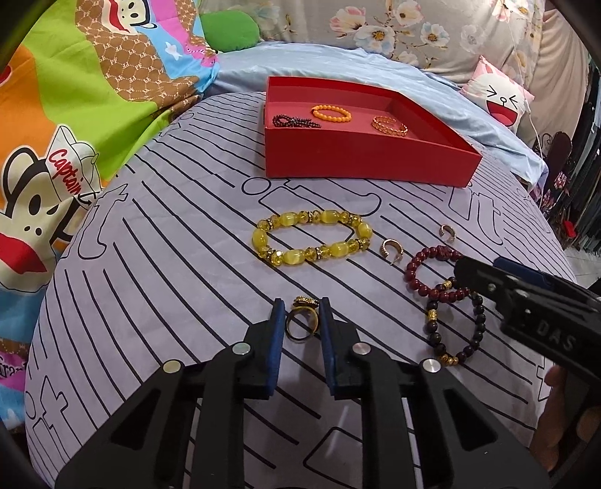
If you measured straight from the point at (174, 162) to the point at (214, 419) with a ruler, what would you get? Measure in centimeters.
It's about 24.3 centimetres.
Along the viewing direction, how far away is the point at (359, 330)? Measure in centimeters.
That's 12.5 centimetres.
How far back from the lens is the point at (174, 162)? Measure in centimeters.
21.1 centimetres, roughly.
Report the depth value at the point at (105, 236). Measure in centimeters.
Roughly 14.5 centimetres.
Please compute the straight-line distance between the point at (184, 332) and the point at (438, 218). Measure in centimeters.
~22.4 centimetres
I'd like the distance from the camera to the point at (214, 419). Measure in centimeters.
Roughly 4.4 centimetres.
